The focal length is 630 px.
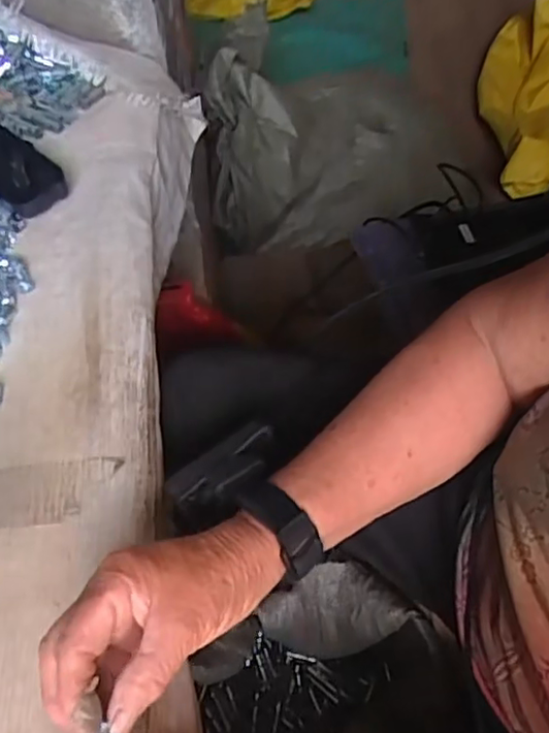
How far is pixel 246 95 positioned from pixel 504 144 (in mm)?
635

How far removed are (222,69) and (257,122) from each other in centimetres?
10.1

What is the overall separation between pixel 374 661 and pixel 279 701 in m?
0.112

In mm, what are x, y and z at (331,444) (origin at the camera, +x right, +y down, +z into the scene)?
(33, 46, 363)

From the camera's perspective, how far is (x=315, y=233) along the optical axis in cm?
126.3

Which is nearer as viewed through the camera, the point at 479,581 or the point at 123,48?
the point at 479,581

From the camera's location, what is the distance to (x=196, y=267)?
2.721 feet

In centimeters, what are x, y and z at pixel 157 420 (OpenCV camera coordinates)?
(-8.1, 3.9, 44.2)

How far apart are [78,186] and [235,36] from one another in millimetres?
790

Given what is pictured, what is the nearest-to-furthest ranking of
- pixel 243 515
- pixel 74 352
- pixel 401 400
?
pixel 243 515 < pixel 401 400 < pixel 74 352

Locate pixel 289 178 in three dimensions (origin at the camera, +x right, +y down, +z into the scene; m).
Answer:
(0.029, -0.344, 1.217)

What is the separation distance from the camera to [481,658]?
1.265 feet

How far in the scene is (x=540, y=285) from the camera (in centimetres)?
35.1

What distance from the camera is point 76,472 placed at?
420mm

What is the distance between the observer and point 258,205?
3.995 feet

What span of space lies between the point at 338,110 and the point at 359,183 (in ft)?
0.628

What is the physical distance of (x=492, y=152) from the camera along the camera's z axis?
4.625 feet

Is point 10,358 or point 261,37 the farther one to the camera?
point 261,37

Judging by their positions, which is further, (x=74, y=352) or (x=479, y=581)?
(x=74, y=352)

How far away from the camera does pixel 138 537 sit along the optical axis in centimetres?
39.4

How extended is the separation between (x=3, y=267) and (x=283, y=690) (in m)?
0.498

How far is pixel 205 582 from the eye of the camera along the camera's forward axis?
29.9 cm

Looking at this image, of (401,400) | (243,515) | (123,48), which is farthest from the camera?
(123,48)
